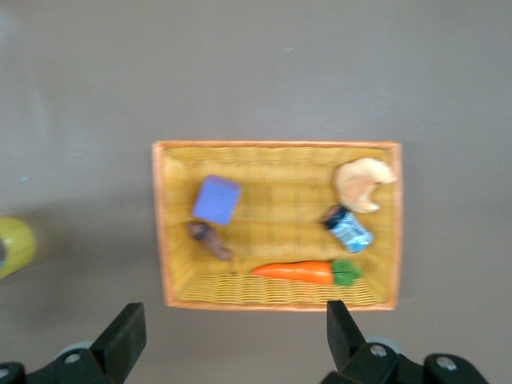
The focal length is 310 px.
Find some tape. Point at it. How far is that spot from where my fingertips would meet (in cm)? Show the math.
Where the fingertips would meet: pixel (237, 306), depth: about 16.4 cm
Tape: pixel (12, 246), depth: about 54.9 cm
Forward = object depth - fingertip depth = 54.9 - 16.4 = 38.5 cm
Right of the fingertips: about -42.9 cm
Down from the fingertips: about 3.5 cm
Straight-line distance = sqrt(forward^2 + right^2 + down^2) = sqrt(38.5^2 + (-42.9)^2 + 3.5^2) = 57.7 cm
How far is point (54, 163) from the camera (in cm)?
57.3
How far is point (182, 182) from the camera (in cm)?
54.4
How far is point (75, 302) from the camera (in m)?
0.606
